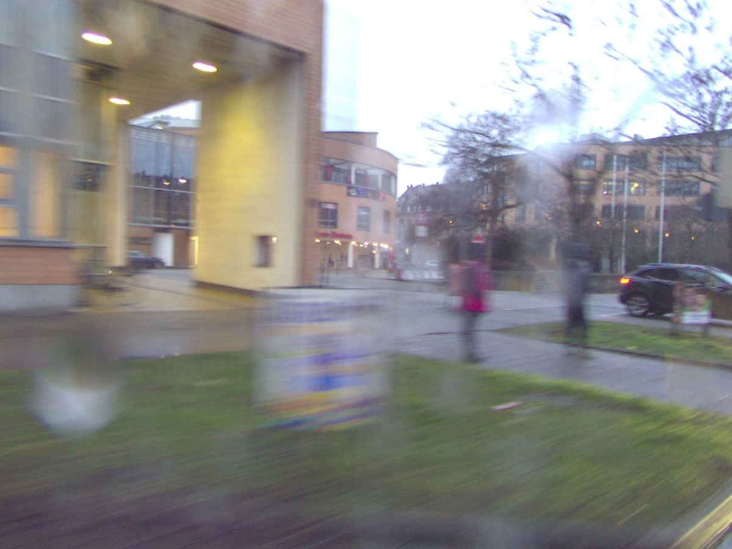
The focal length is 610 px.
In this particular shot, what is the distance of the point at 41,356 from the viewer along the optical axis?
7167mm

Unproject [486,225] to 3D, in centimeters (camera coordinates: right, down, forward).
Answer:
(659, -264, 3550)

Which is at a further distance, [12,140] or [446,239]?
[446,239]

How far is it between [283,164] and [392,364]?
992cm

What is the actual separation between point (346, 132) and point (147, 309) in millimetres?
10271

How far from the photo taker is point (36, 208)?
36.0 feet

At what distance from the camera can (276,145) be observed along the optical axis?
1708 centimetres

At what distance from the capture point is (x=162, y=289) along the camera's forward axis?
682 inches

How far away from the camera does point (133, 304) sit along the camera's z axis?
13.4 meters

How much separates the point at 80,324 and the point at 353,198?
174 ft

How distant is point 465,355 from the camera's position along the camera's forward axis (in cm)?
946

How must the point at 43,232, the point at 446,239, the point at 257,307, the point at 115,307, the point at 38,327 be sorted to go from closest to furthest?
the point at 38,327
the point at 43,232
the point at 115,307
the point at 257,307
the point at 446,239

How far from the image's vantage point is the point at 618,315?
18.0 meters

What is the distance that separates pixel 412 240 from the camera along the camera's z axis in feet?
105

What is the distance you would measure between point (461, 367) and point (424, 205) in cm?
2470

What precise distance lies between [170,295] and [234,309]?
107 inches

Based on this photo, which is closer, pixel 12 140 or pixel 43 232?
pixel 12 140

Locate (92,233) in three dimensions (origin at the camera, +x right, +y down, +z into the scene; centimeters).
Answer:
(-785, -114, 1662)

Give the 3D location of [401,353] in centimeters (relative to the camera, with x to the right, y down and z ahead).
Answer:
(49, 110, 903)

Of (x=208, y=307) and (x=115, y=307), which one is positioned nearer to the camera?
(x=115, y=307)

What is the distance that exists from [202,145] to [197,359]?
532 inches

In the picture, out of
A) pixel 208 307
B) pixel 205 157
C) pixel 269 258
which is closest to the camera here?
pixel 208 307

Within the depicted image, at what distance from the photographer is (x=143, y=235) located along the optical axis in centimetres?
5700
